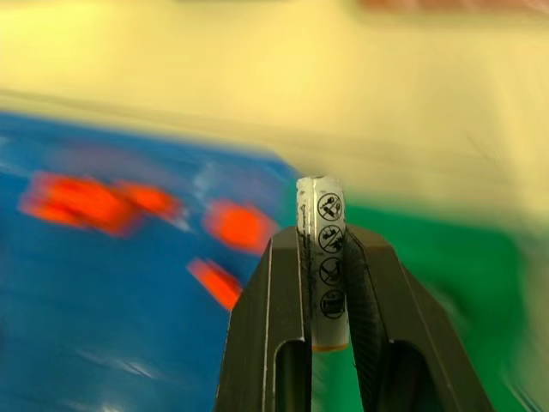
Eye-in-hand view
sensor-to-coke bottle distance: can't see any coke bottle
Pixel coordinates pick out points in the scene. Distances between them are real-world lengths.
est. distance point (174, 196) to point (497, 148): 24.8 centimetres
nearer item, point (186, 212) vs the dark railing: not in frame
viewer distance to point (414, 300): 6.3 centimetres
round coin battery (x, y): not in view
